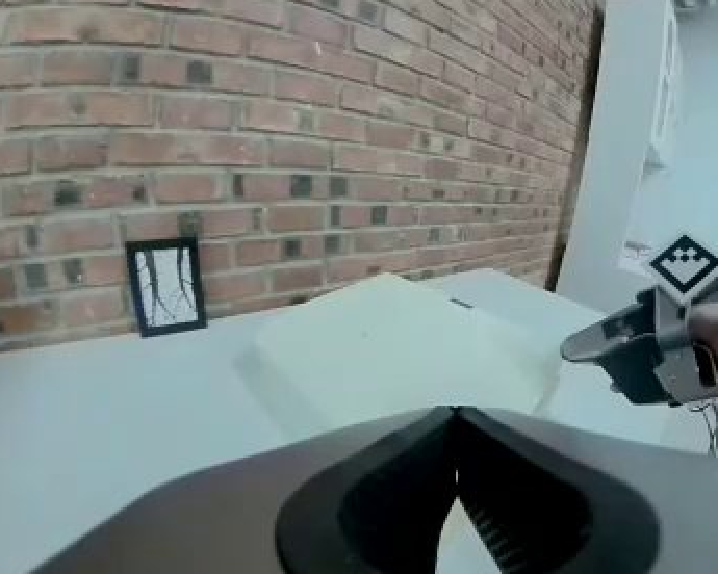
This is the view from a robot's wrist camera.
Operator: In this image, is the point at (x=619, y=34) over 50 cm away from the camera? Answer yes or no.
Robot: Yes.
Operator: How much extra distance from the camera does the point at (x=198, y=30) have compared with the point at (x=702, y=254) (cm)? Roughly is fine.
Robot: ~22 cm.
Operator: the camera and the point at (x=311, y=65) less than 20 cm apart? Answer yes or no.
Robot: No.
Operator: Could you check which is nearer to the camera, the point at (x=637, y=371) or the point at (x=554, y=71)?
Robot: The point at (x=637, y=371).
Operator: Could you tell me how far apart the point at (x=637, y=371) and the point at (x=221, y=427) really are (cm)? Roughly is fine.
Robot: ~46 cm.
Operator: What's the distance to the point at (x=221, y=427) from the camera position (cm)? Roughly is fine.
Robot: ~36 cm.
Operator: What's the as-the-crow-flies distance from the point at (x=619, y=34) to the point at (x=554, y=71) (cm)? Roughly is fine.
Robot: ~41 cm.
